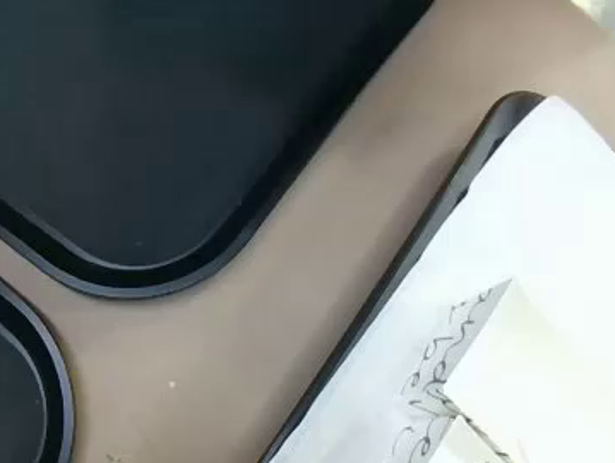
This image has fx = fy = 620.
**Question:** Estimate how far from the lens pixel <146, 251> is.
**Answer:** 21.6 cm

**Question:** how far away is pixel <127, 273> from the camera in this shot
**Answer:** 21.5 cm

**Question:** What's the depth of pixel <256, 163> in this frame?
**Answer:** 22.7 cm

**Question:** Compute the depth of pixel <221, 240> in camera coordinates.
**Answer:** 22.4 cm

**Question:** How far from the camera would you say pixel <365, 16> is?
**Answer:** 25.0 cm

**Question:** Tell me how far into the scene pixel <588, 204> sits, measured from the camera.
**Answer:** 22.7 cm

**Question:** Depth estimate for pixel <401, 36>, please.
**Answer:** 25.3 cm

